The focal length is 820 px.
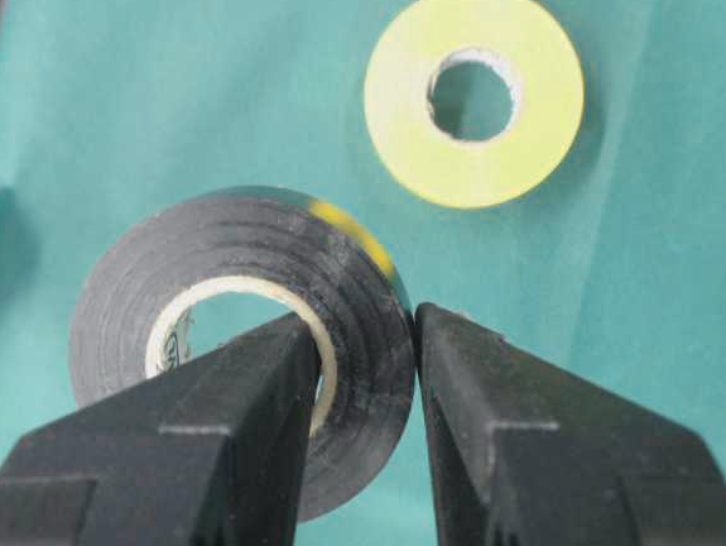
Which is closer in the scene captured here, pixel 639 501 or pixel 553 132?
pixel 639 501

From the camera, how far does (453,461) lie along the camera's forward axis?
0.398 ft

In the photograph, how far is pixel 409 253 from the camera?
0.952 feet

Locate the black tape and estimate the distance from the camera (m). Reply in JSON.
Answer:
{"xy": [368, 348], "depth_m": 0.144}

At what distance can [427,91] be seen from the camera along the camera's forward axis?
26.9 centimetres

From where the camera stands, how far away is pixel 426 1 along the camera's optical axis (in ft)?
0.868

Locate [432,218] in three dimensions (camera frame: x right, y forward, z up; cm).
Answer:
(2.4, 28.9, 1.9)

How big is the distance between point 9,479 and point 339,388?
2.89 inches

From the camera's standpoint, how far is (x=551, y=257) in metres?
0.287

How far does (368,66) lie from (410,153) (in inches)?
1.46

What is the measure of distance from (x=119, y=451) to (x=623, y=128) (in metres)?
0.238

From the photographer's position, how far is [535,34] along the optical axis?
26.3 cm

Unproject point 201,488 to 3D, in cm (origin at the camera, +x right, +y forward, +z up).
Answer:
(-1.6, 8.2, -2.2)

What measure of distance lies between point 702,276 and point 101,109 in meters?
0.218

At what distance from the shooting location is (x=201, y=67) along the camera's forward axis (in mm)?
286

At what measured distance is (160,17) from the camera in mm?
285

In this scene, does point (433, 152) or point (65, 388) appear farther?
point (65, 388)

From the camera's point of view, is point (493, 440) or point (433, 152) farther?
point (433, 152)
